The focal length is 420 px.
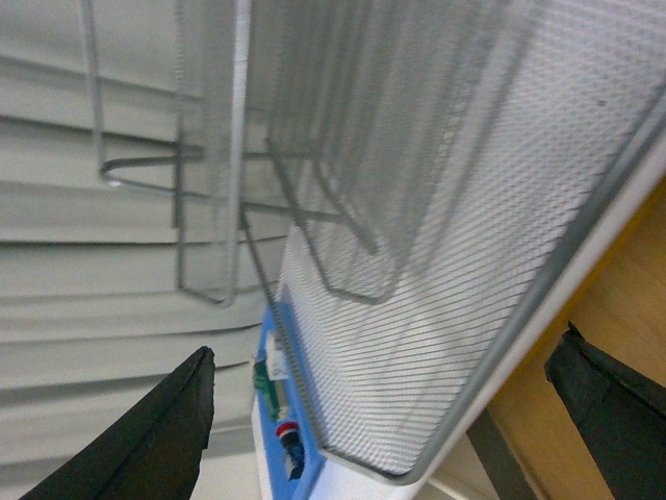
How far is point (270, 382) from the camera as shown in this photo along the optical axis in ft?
2.465

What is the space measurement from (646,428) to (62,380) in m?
0.907

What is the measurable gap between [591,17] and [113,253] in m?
0.635

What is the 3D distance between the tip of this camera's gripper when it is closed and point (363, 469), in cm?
15.9

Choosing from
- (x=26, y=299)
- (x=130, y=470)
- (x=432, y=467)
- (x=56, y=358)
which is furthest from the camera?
(x=56, y=358)

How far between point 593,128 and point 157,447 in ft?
0.754

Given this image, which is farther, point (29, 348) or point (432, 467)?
point (29, 348)

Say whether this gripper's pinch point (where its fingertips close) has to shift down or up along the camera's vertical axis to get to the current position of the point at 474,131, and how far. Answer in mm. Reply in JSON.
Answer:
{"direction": "up", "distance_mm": 108}

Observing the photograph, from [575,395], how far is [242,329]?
2.592ft

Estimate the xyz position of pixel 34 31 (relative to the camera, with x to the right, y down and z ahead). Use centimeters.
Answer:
(-31.4, -23.4, 43.2)

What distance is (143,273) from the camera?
0.662m

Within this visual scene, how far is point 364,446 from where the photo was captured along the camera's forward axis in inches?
9.24

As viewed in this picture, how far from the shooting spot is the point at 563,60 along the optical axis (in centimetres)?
22.2

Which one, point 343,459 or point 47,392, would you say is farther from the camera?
point 47,392

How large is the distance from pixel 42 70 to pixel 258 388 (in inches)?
23.18

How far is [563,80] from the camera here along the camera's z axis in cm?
22.2

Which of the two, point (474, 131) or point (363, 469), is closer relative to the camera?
point (363, 469)

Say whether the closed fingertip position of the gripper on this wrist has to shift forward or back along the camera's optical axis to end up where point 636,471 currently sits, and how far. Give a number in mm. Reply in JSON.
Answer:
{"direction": "back", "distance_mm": 23}

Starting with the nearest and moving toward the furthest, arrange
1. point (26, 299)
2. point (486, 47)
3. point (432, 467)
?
1. point (432, 467)
2. point (486, 47)
3. point (26, 299)

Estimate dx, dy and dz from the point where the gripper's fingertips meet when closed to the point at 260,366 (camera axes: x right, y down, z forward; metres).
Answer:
(-0.145, 0.186, 0.677)

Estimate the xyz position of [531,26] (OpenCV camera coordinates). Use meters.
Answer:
(0.117, -0.135, 0.243)

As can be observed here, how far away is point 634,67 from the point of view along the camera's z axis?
187mm

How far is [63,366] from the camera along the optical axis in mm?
742

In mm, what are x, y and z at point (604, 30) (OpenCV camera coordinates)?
(132, -109, 200)

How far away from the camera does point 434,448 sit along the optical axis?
202 mm

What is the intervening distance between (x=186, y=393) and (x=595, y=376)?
8.4 cm

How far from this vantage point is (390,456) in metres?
0.220
